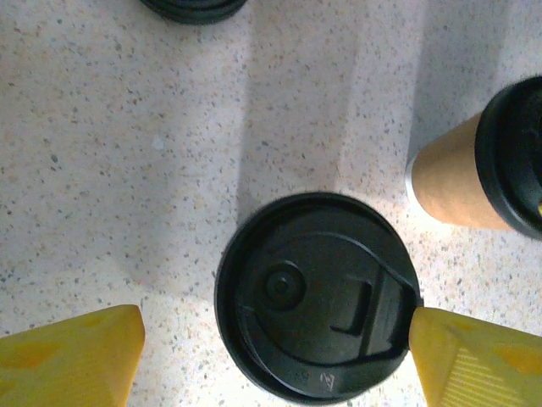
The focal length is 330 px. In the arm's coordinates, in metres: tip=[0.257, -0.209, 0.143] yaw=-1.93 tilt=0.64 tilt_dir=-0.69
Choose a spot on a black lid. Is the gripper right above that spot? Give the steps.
Black lid: pixel (317, 294)
Where the gripper would land: (258, 306)
Error right in the picture ≈ 0.022 m
Error up in the picture ≈ 0.003 m
Picture right, in the arm's axes = (cos(yaw), sin(yaw)) = (cos(-1.93), sin(-1.93)) = (-0.352, -0.936)
Picture up, in the arm's axes = (-sin(yaw), cos(yaw)) = (0.936, -0.352)
Move = error right × picture right + error up × picture up = 0.022 × (-0.352, -0.936) + 0.003 × (0.936, -0.352) = (-0.005, -0.022) m
Goal = tip + move = (0.257, -0.209) + (-0.005, -0.022) = (0.252, -0.231) m
Length of the move = √((-0.005)² + (-0.022)²) = 0.023 m
Lined up (within 0.02 m)? 0.023 ≥ 0.02, so no
